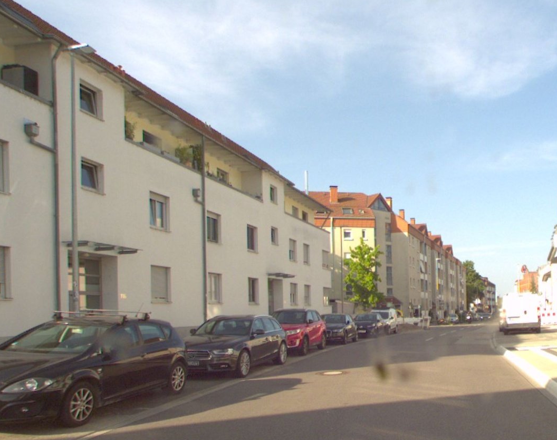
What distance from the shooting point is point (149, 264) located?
802 inches

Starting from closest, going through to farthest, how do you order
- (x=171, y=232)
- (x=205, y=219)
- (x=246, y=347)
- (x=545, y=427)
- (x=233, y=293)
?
(x=545, y=427)
(x=246, y=347)
(x=171, y=232)
(x=205, y=219)
(x=233, y=293)

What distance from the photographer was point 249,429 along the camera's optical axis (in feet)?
21.5

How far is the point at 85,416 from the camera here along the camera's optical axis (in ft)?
24.9

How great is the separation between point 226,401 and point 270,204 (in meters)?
22.1

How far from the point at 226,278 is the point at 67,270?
912 centimetres

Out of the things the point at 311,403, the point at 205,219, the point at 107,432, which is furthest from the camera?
the point at 205,219

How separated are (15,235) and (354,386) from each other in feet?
34.5

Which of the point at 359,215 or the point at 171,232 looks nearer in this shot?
the point at 171,232

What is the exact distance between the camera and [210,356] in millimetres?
11852

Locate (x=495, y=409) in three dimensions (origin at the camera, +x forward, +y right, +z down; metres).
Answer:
(6.80, 3.18, 2.72)

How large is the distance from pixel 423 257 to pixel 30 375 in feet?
232

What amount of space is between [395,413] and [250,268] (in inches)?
828

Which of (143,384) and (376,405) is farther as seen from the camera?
(143,384)

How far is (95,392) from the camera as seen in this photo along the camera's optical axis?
25.7 ft

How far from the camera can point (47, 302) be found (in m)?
16.2

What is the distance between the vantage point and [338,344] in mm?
22545

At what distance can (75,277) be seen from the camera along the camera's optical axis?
18091 millimetres

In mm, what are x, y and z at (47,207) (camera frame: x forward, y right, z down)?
(16776, -6313, -187)

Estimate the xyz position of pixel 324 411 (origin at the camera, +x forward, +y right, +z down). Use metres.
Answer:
(7.25, 0.67, 2.76)

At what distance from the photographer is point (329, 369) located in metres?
12.8

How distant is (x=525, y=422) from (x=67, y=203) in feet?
49.4

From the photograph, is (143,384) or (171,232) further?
(171,232)
